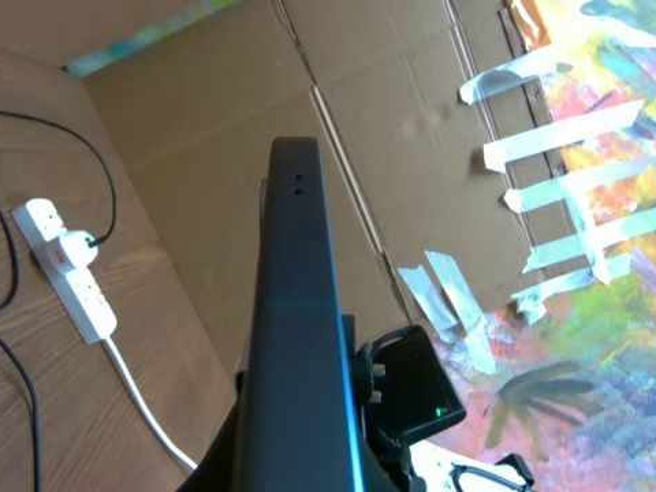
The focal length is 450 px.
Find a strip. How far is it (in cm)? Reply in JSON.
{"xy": [581, 127], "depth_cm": 92.0}
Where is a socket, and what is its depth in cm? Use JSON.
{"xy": [38, 219], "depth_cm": 57.3}
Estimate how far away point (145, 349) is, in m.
0.745
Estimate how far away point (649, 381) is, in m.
1.031
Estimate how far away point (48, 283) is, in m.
0.580
